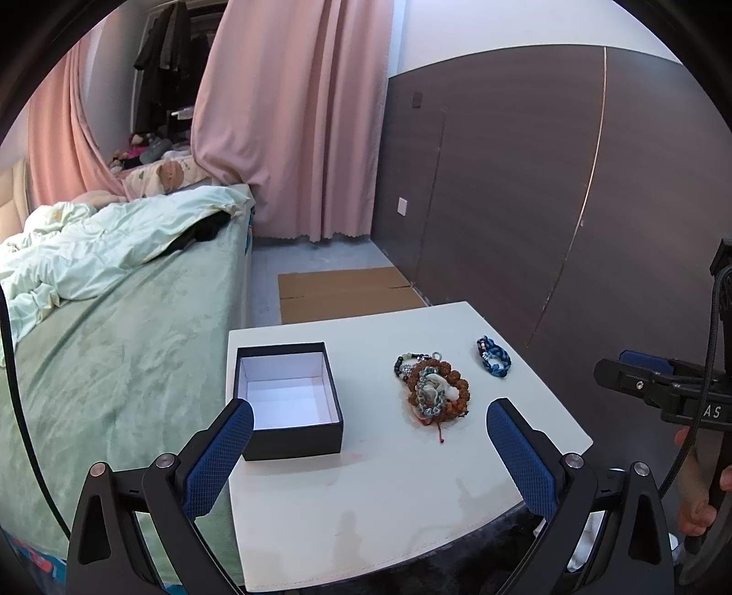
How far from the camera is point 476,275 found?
99.1cm

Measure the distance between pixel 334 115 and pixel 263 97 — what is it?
426mm

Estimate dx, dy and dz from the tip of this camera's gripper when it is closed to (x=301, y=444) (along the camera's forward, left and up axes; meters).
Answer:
(0.115, 0.064, -0.085)

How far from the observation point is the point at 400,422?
1.028 feet

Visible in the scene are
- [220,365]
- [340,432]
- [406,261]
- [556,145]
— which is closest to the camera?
[340,432]

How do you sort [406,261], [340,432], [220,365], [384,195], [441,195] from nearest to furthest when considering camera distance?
1. [340,432]
2. [220,365]
3. [441,195]
4. [406,261]
5. [384,195]

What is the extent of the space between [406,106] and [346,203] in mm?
726

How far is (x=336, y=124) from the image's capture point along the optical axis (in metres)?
1.331

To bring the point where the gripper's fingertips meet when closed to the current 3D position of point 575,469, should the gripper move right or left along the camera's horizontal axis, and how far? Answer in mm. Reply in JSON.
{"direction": "right", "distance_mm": 59}

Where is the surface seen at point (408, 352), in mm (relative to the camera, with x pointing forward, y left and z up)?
(415, -60, -50)

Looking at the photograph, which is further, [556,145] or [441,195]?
[441,195]

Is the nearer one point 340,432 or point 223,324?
point 340,432

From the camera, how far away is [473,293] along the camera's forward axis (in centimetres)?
101.7

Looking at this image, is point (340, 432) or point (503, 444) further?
point (340, 432)

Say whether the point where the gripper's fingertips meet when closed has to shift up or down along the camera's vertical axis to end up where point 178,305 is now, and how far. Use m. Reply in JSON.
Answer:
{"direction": "up", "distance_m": 0.060}

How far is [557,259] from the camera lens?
2.098 ft

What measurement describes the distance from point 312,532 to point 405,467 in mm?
118

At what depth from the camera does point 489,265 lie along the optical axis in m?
0.915

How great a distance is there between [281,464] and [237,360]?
123 millimetres

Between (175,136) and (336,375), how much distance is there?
3.098 m

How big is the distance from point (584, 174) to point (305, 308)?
1.166 m

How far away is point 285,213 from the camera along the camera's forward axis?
1605 mm

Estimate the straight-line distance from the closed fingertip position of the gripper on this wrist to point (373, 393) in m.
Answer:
0.223

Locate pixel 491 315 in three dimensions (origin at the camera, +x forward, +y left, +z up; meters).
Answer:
(0.933, -0.438, 0.010)

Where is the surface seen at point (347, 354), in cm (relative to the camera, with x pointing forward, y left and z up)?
(39.8, 2.9, -5.1)

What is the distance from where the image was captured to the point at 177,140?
1895mm

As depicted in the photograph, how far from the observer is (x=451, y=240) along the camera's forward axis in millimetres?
1105
